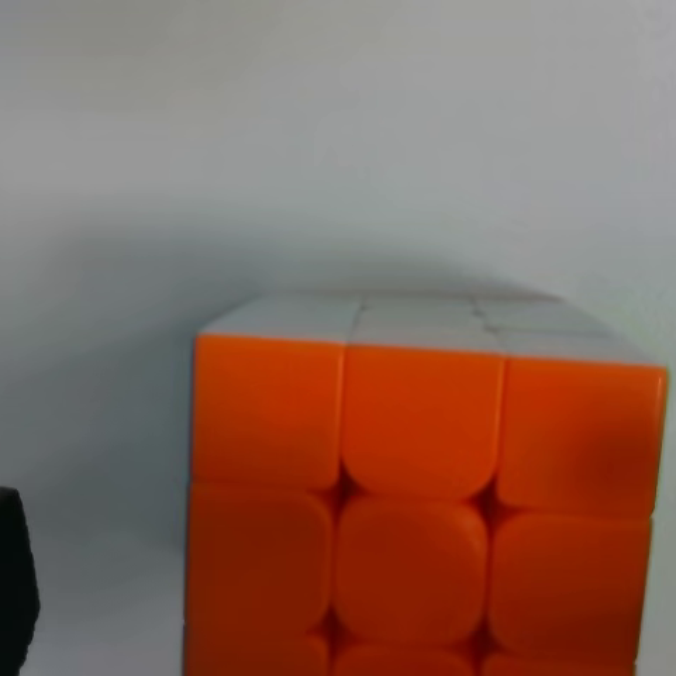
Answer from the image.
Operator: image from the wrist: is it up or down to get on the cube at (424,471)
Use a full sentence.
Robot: To aim directly at the cube at (424,471), the end effector must shift, in its own camera frame, up.
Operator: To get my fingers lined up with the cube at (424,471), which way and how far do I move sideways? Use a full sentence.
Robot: Laterally, the cube at (424,471) lies away from the gripper tips by 0.4 cm to the right.
